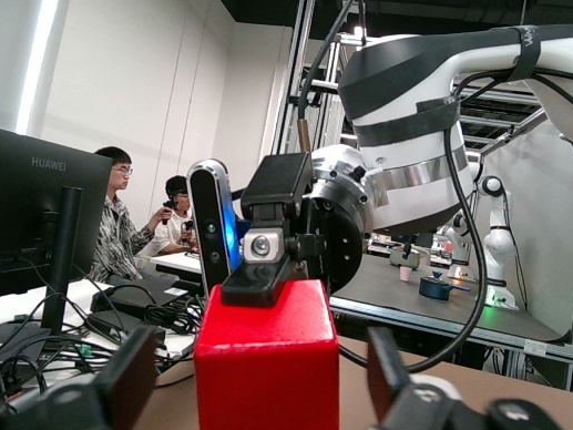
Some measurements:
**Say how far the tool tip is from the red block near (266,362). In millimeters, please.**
21 millimeters

